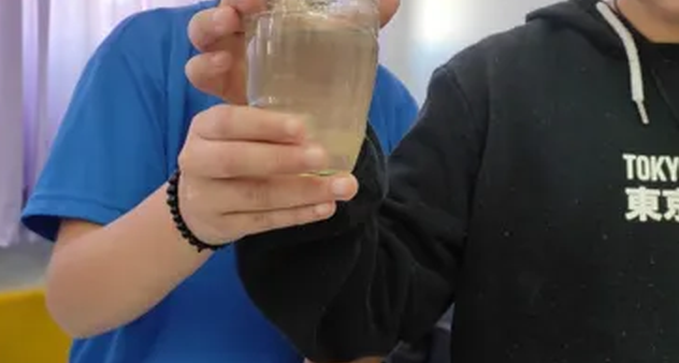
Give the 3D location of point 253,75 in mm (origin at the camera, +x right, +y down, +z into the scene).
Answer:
(-30, -36, 259)

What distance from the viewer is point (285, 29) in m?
0.25

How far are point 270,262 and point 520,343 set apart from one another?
0.14 metres

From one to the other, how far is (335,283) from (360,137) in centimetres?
6

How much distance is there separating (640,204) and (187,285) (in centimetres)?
23

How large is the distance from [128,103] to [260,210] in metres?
0.16

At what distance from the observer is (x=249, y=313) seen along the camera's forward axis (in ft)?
1.34

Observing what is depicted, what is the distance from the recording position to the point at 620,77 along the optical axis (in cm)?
36

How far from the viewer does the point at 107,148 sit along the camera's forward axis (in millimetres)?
393

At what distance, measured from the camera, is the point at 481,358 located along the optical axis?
38 cm

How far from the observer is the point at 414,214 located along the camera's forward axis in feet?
1.15

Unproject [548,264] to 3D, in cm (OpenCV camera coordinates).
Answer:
(10, 4, 36)

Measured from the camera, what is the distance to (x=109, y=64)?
406mm

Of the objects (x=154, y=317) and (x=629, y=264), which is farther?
(x=154, y=317)

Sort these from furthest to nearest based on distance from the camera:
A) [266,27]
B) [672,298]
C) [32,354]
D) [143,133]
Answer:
[32,354] > [143,133] > [672,298] > [266,27]

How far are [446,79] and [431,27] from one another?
59mm

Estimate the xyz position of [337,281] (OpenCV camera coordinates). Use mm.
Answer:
(-1, 40, 301)

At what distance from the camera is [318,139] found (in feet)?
0.83

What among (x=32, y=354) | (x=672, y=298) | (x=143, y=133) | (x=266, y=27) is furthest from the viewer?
(x=32, y=354)

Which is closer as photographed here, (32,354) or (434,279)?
(434,279)

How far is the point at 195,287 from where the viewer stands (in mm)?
403

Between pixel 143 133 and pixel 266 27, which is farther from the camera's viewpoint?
pixel 143 133

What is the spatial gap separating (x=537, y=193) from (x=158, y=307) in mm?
206
